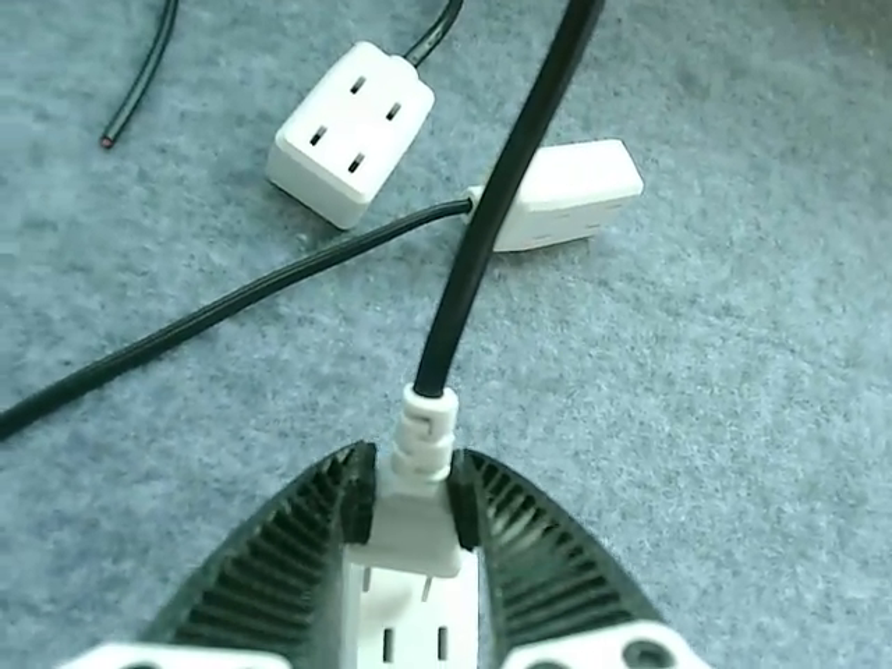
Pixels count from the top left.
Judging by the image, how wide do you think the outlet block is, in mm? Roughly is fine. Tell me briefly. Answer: 28 mm, roughly.
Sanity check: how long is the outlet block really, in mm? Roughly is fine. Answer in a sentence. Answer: My estimate is 50 mm.
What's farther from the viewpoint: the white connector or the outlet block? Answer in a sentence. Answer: The outlet block sits farther back.
